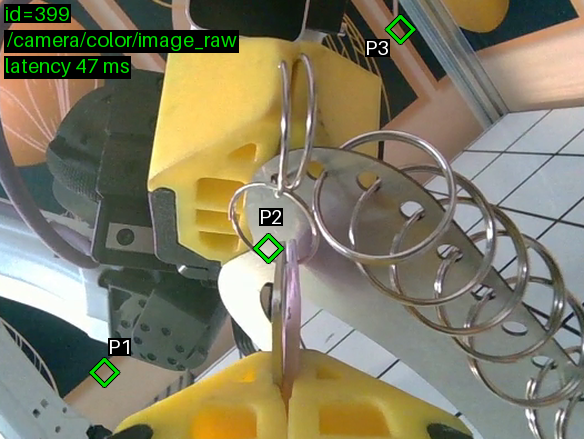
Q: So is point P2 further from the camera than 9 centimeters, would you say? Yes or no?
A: yes
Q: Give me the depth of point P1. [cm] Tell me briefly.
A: Point P1 lies at roughly 76.0 centimeters from the camera.
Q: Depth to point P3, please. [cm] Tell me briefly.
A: From the lens, point P3 is about 75.7 centimeters away.
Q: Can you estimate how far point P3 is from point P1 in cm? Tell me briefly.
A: Going straight from point P1 to point P3 covers 79.1 centimeters.
